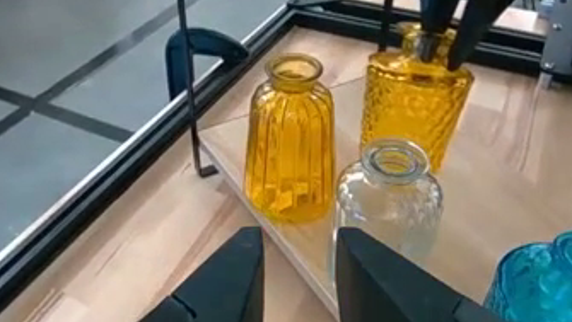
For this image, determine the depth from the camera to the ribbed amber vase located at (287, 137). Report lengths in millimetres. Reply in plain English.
358 mm.
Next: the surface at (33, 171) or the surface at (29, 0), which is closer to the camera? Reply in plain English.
the surface at (33, 171)
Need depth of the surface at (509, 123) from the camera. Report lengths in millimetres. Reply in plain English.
Maybe 571 mm.
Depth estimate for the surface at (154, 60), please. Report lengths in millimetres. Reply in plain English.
I'd say 2385 mm.
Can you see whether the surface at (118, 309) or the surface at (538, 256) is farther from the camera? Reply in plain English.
My answer is the surface at (118, 309).
